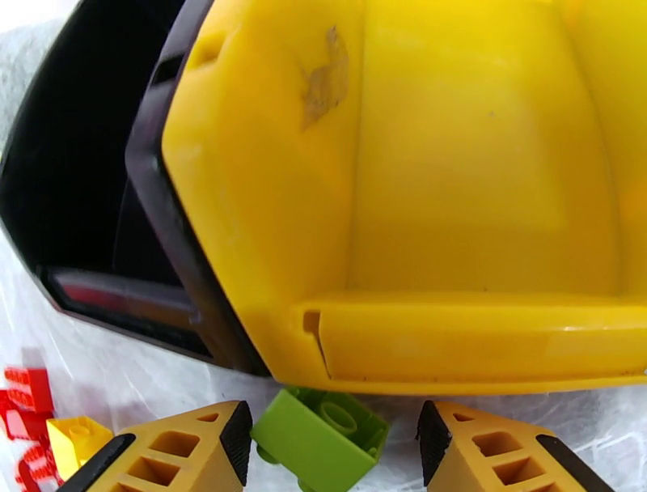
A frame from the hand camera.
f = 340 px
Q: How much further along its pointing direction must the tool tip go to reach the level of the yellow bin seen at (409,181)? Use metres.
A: 0.050
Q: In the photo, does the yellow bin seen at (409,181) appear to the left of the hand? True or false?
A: false
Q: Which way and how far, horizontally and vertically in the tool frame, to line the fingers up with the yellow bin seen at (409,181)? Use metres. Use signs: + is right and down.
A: (0.023, -0.054)
